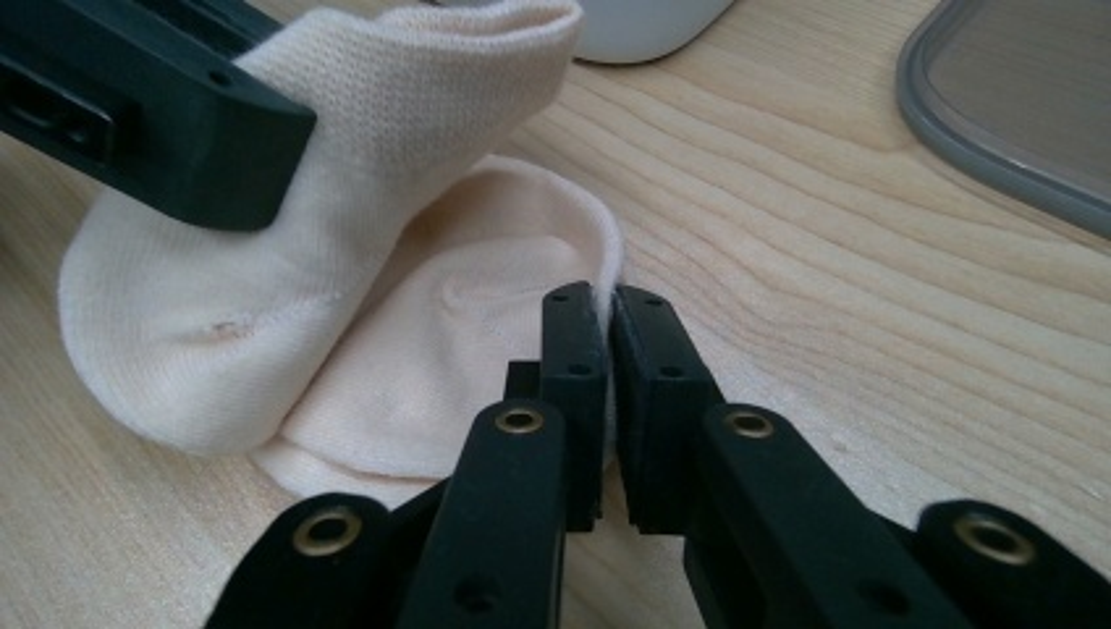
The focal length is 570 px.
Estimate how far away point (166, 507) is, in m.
0.11
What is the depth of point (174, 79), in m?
0.07
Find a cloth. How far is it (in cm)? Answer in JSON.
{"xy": [302, 344], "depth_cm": 8.8}
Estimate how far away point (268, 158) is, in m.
0.08
